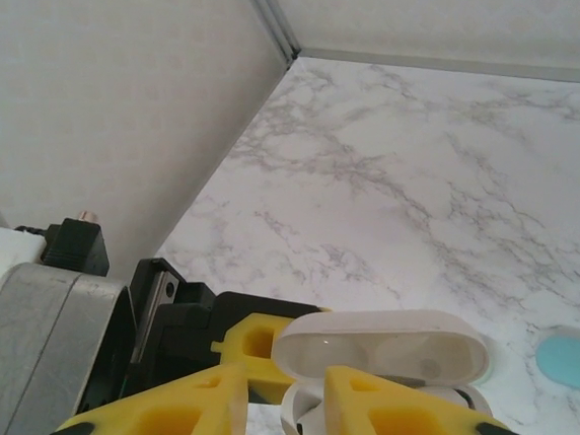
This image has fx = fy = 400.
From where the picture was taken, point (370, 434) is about 0.06 m away.
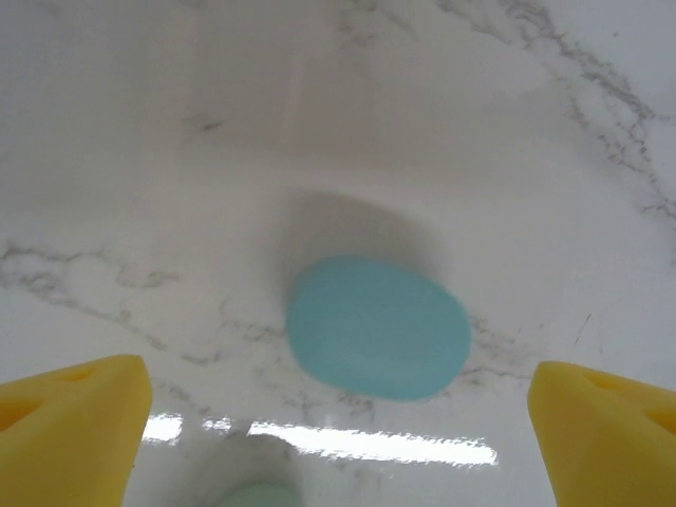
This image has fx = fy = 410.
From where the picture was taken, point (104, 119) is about 0.12 m away.
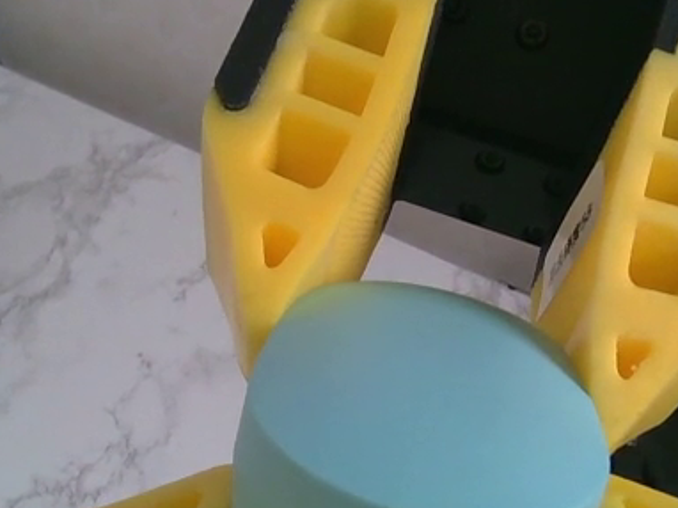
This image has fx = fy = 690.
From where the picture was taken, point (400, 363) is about 0.07 m away.
